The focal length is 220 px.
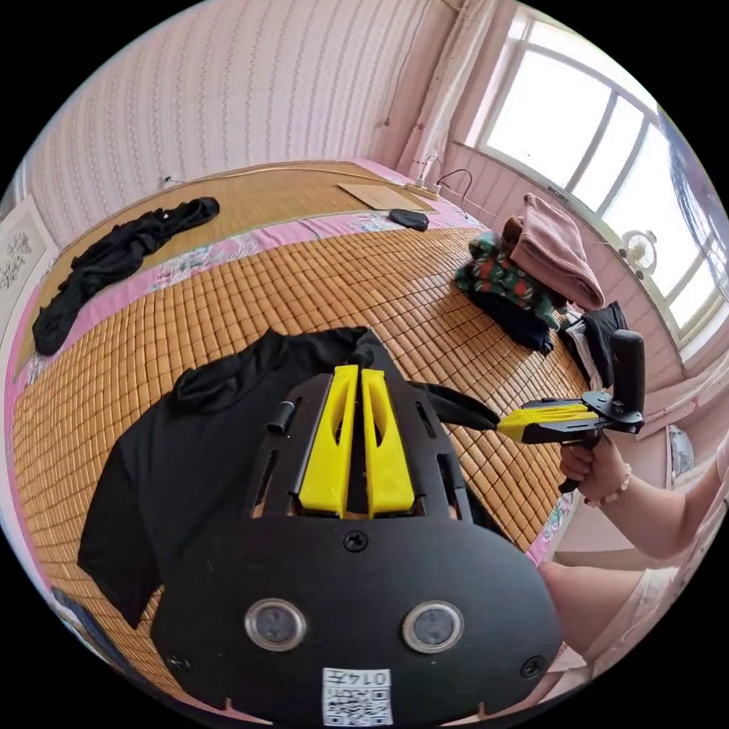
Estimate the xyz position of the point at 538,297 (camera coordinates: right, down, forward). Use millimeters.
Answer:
(514, -199, 522)

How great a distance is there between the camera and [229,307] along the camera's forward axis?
0.49 metres

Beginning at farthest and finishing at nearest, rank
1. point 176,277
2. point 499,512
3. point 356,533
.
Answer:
point 176,277, point 499,512, point 356,533

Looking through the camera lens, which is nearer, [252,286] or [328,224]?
[252,286]

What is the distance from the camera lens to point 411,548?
0.04 m

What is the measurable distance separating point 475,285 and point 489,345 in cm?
21.6

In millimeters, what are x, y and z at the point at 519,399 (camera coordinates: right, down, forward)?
(429, 97, 525)

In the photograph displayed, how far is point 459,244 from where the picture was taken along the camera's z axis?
954mm

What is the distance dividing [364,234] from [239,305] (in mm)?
567

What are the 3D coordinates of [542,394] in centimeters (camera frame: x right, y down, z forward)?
(55.4, 9.2, 56.0)

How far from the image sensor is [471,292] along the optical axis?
2.290 ft

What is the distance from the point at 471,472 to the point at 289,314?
0.55 meters

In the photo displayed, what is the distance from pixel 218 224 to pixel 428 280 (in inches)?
34.49

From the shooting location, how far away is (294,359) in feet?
1.49

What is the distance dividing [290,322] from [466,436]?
18.72 inches

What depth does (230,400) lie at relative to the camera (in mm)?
378

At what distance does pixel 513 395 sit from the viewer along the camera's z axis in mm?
528

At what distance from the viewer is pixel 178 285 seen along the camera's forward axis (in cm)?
49.6

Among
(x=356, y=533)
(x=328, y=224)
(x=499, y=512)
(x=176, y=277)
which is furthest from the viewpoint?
(x=328, y=224)

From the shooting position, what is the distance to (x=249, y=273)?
57.1 centimetres

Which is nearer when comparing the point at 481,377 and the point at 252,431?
the point at 252,431

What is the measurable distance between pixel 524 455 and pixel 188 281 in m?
1.03

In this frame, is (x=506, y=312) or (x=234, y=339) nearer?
(x=234, y=339)
